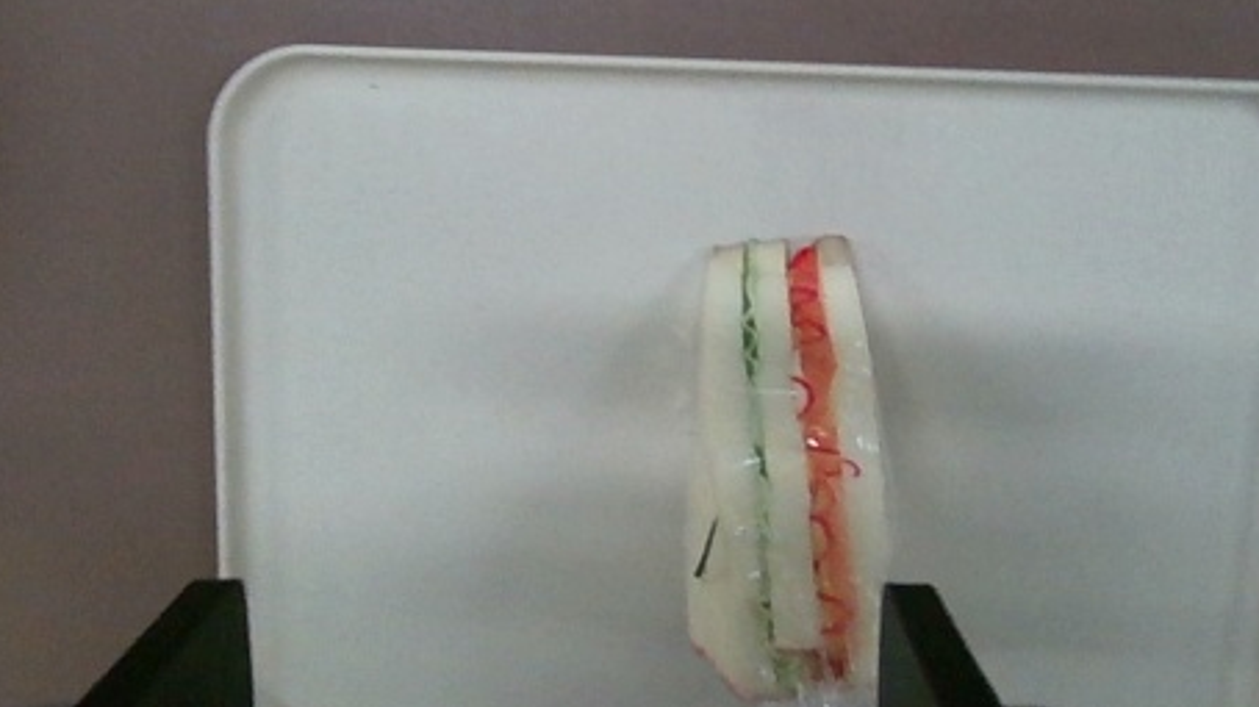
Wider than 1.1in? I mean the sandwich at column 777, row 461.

yes

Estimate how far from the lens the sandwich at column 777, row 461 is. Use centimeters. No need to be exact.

~31cm

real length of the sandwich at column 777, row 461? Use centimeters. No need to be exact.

~14cm

